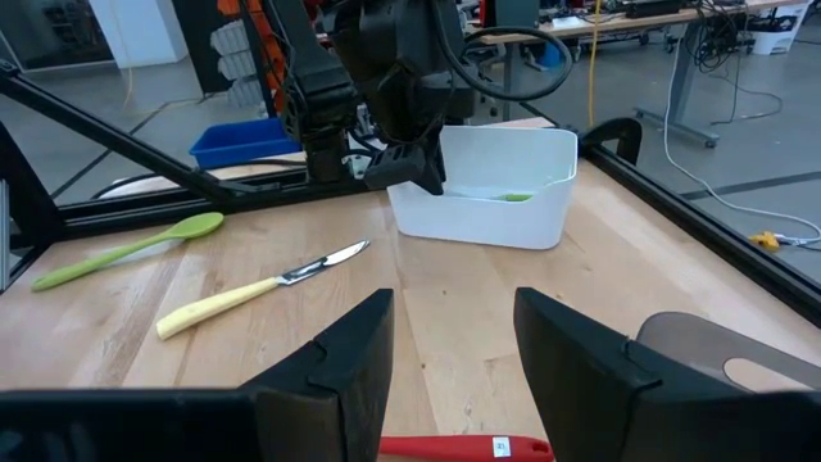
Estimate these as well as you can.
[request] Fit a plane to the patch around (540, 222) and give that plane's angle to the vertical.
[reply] 6 degrees
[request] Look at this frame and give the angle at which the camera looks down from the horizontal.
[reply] 32 degrees
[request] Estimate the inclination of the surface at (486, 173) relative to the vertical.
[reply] 8 degrees
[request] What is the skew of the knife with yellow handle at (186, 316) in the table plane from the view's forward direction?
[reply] 65 degrees
